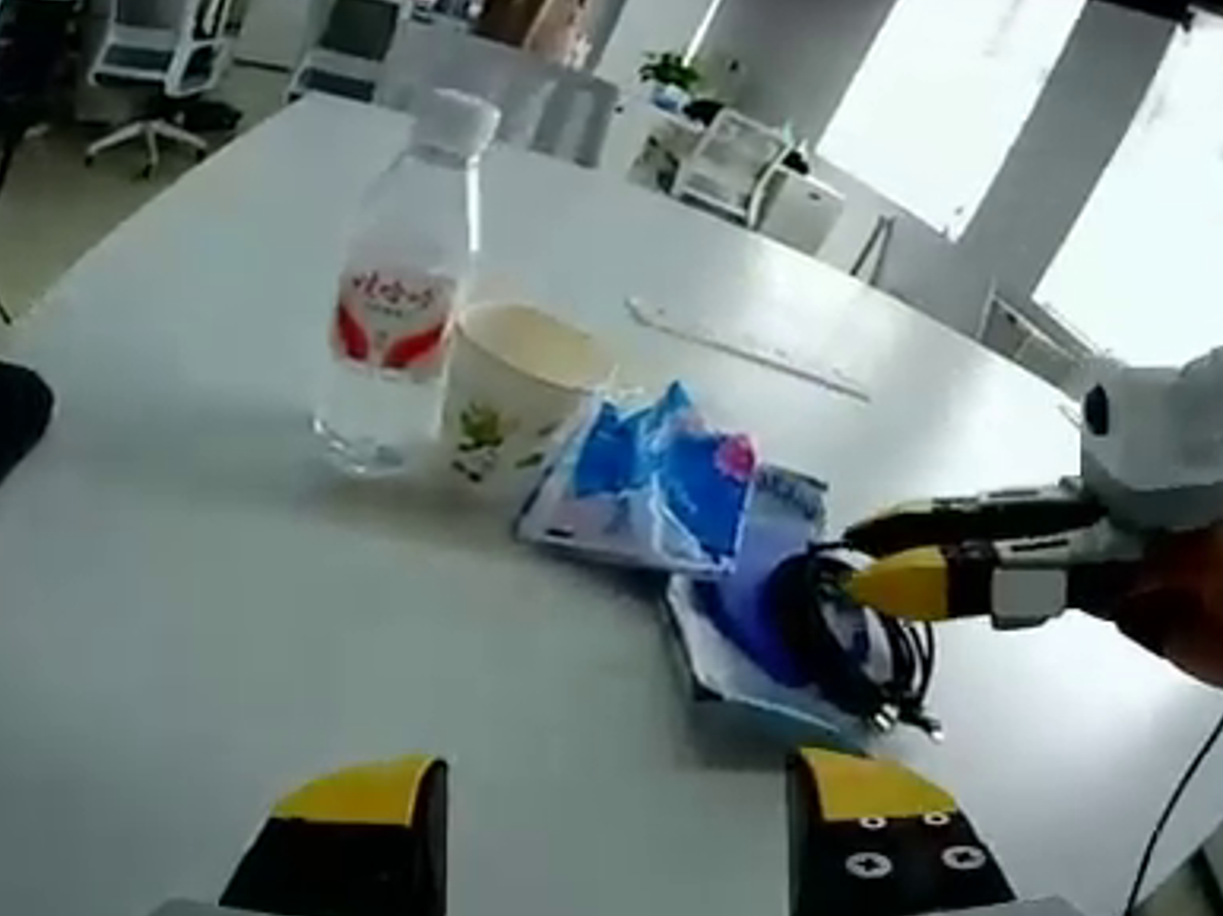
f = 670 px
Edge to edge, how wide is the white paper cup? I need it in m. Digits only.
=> 0.06
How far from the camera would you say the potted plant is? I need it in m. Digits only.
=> 3.25
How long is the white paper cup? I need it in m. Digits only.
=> 0.09
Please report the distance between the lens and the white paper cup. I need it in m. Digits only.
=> 0.27
